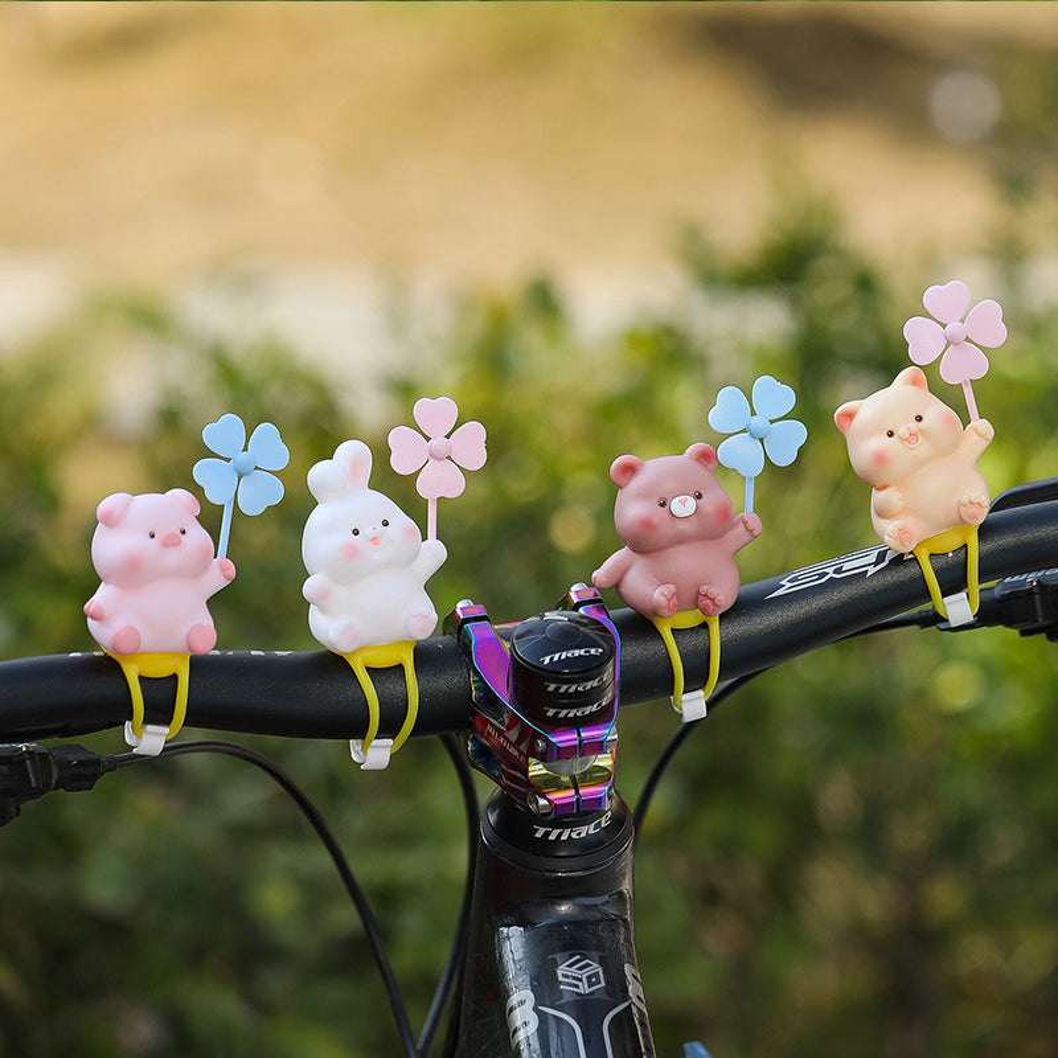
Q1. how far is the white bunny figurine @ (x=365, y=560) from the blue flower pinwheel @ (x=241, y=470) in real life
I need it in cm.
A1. 5.0 cm or so.

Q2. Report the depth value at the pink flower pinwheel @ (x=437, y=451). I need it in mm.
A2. 698 mm, roughly.

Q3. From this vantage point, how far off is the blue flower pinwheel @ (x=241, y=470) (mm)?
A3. That's 688 mm.

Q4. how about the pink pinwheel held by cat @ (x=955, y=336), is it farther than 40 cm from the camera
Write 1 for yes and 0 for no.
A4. 1

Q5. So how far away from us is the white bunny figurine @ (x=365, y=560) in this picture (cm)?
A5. The camera is 69.1 cm from the white bunny figurine @ (x=365, y=560).

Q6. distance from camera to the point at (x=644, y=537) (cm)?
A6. It's about 71.7 cm away.

